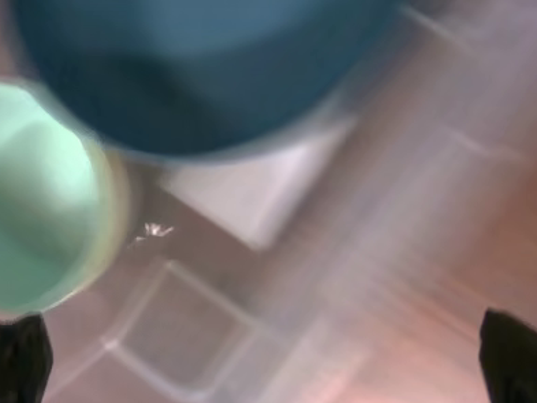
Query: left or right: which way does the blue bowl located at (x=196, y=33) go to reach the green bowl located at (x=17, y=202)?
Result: Left
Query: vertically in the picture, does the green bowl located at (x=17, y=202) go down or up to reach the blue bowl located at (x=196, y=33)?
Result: Up
